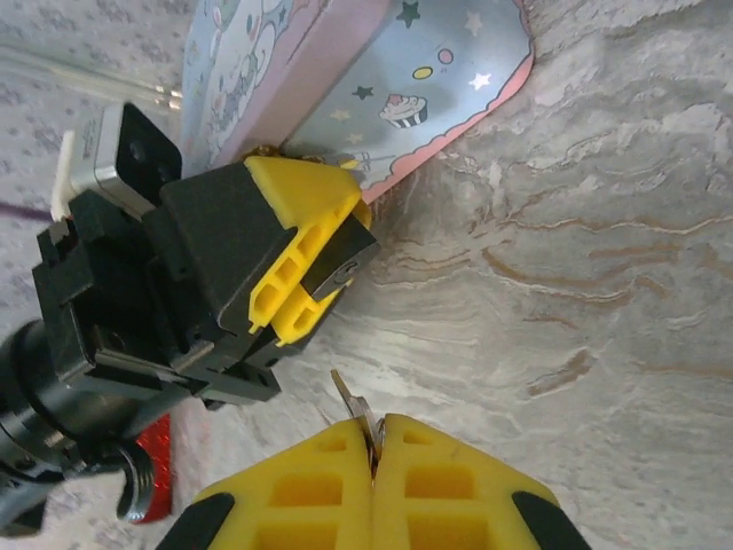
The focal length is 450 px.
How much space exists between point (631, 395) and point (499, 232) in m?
0.065

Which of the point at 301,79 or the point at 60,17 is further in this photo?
the point at 60,17

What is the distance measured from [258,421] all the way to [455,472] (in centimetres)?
26.6

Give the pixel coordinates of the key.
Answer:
[351,403]

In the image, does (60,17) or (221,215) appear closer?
(221,215)

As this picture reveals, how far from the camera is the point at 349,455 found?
0.247ft

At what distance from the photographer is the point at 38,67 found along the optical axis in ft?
2.205

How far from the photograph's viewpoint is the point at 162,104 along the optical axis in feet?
2.507

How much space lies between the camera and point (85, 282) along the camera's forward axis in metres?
0.117

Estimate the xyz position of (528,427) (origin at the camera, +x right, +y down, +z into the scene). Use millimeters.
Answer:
(49, 47, 137)

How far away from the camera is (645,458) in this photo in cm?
10.9

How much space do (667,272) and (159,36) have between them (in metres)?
0.747

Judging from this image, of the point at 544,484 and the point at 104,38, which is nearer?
the point at 544,484

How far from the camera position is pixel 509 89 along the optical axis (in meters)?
0.147

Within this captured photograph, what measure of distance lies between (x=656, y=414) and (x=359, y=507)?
86mm

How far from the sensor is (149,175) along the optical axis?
0.566ft

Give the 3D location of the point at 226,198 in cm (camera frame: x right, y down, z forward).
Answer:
(-4.3, -2.3, 13.6)

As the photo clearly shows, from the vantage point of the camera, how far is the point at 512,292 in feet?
0.480
